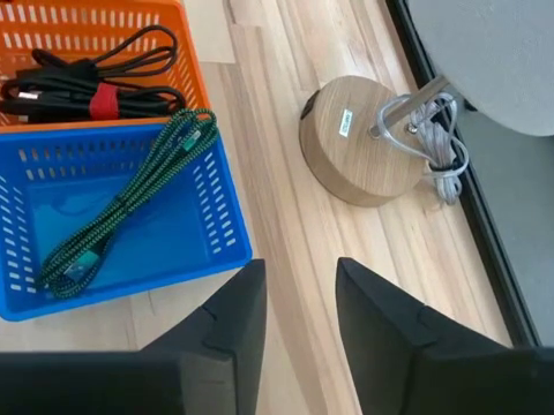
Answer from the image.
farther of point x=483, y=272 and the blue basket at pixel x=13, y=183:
point x=483, y=272
